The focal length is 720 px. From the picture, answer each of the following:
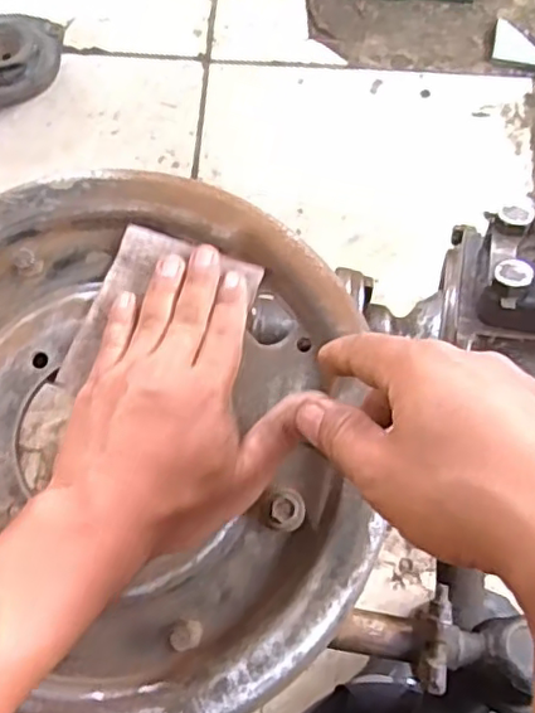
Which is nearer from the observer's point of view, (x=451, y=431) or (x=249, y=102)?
(x=451, y=431)

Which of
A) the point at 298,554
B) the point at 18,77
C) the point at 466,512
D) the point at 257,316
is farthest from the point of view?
the point at 18,77

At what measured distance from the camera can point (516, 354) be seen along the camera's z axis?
37.7 centimetres

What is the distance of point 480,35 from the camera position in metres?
0.89

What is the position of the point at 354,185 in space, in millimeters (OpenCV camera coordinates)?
(100, -198, 845)

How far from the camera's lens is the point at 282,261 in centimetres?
39.4

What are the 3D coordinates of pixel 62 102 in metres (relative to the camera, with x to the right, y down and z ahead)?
(-0.244, -0.302, 0.854)

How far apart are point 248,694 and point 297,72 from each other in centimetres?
73.4

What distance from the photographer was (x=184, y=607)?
370 millimetres

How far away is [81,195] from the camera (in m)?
0.41

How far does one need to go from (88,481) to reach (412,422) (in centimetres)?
14.6

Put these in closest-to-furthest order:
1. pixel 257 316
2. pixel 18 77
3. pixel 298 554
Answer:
1. pixel 298 554
2. pixel 257 316
3. pixel 18 77

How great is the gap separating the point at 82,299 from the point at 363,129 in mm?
560

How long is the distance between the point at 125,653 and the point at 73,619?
0.292 feet

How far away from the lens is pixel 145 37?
0.89 metres

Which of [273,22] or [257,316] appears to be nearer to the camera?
[257,316]

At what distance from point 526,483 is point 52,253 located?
296 mm

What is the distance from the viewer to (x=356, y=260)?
812 mm

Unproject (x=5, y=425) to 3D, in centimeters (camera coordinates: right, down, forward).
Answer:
(-14.2, 3.7, 38.7)

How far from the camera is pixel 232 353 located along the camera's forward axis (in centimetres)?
37.5

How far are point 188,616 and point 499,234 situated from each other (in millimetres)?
255

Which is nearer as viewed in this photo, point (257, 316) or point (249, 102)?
point (257, 316)

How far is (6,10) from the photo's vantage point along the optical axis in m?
0.90
